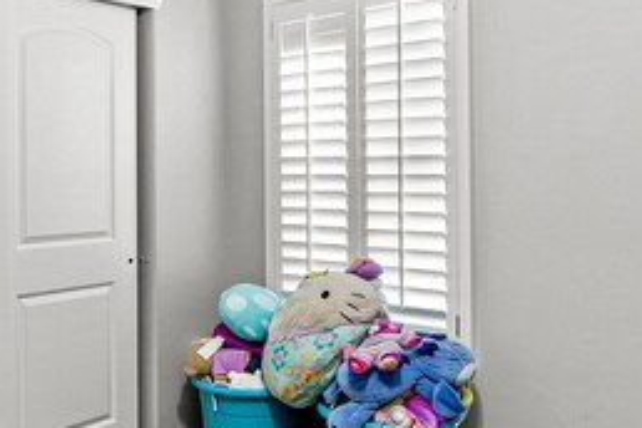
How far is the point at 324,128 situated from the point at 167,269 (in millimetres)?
940

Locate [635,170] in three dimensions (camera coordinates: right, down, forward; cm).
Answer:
(103, -15, 281)

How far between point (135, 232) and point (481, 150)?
151 centimetres

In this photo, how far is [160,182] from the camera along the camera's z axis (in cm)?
354

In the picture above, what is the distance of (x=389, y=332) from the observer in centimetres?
311

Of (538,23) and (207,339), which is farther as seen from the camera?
(207,339)

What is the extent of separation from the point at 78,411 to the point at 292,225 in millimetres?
1199

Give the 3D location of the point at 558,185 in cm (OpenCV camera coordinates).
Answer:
(82, -11, 297)

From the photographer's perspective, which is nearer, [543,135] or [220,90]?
[543,135]

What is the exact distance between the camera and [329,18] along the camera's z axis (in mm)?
3438

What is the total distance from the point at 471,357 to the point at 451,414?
291mm

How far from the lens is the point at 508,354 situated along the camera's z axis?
3108 mm

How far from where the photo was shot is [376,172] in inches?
131

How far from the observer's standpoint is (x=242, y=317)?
344cm

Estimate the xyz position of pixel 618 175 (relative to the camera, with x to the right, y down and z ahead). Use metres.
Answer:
(0.99, -0.14, 2.85)

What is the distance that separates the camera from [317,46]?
3.48 metres

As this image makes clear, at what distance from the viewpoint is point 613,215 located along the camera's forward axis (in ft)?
9.41

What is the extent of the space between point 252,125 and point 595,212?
1.57 metres

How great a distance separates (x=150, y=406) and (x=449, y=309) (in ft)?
4.50

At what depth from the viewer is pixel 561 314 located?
2989 millimetres
